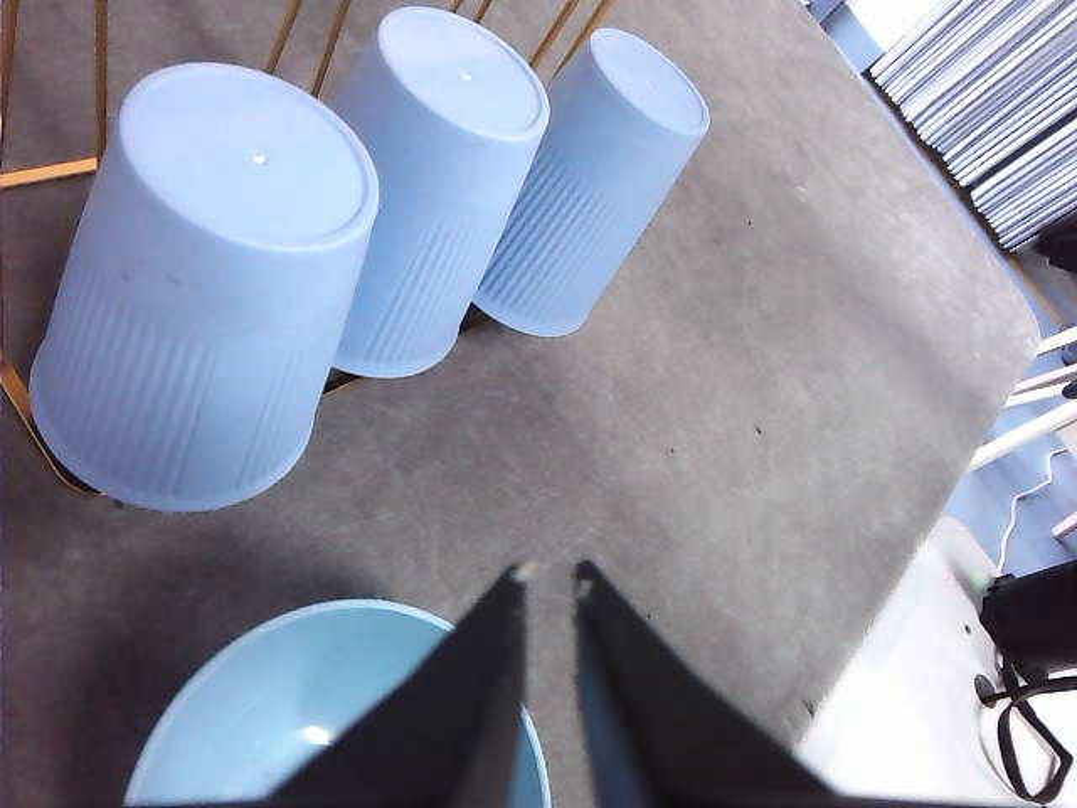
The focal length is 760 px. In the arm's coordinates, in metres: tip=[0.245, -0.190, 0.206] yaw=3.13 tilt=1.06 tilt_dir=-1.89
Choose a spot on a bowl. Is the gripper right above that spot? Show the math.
Bowl: pixel (322, 726)
Spot straight below the gripper: (290, 783)
Offset right in the image: about 0.004 m
Offset up in the image: about 0.016 m
Image right, in the arm's axes = (cos(yaw), sin(yaw)) = (cos(3.13), sin(3.13)) = (-1.000, 0.012)
Image up, in the arm's axes = (-sin(yaw), cos(yaw)) = (-0.012, -1.000)
Move = offset right * image right + offset up * image up = 0.004 * (-1.000, 0.012) + 0.016 * (-0.012, -1.000) = (-0.004, -0.016) m
Goal = tip + move = (0.245, -0.190) + (-0.004, -0.016) = (0.241, -0.206) m
Length of the move = sqrt((-0.004)^2 + (-0.016)^2) = 0.016 m
Lined up (within 0.02 m)? 0.016 < 0.02, so yes
